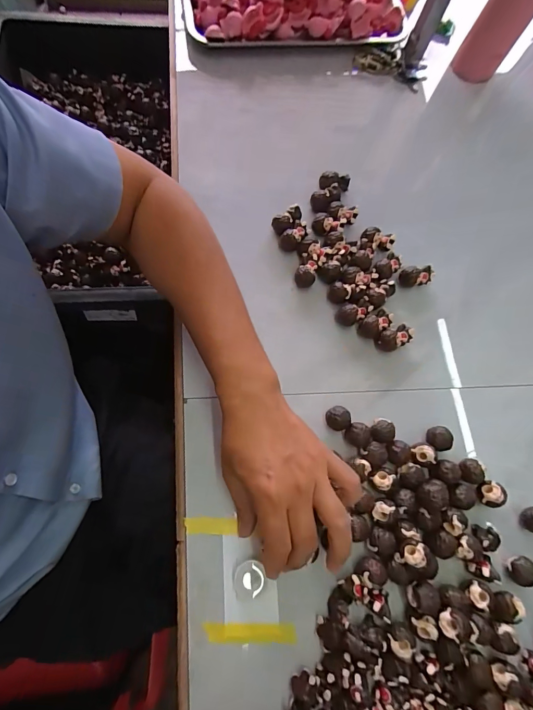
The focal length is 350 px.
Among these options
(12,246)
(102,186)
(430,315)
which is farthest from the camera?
(430,315)

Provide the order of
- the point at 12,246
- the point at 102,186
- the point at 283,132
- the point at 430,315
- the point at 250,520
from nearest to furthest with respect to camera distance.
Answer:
the point at 12,246 < the point at 102,186 < the point at 250,520 < the point at 430,315 < the point at 283,132

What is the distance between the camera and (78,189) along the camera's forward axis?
0.269 metres

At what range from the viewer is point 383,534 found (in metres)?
0.342

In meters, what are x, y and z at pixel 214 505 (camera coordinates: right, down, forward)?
(-0.056, 0.154, 0.346)

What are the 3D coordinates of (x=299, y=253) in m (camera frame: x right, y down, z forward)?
(0.034, -0.122, 0.451)

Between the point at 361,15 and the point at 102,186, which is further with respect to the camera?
the point at 361,15

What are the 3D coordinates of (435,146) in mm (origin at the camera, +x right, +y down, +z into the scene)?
(309, -392, 737)

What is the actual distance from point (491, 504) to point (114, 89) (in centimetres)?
88.3

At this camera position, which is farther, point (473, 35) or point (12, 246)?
point (473, 35)

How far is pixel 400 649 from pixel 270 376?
0.854 ft

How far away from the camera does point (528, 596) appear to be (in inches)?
14.57

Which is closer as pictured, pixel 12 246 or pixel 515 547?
pixel 12 246

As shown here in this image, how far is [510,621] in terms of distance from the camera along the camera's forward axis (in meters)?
0.339

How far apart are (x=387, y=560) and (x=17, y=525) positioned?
1.157ft

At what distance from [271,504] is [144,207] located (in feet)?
0.947

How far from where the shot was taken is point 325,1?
1.902ft

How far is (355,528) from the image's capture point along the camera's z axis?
1.121ft

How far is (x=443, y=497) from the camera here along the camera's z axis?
1.126 ft

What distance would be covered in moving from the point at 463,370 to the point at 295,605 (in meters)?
0.334

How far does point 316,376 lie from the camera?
410 mm

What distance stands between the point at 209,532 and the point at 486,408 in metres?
0.333

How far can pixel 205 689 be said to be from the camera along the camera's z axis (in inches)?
11.38
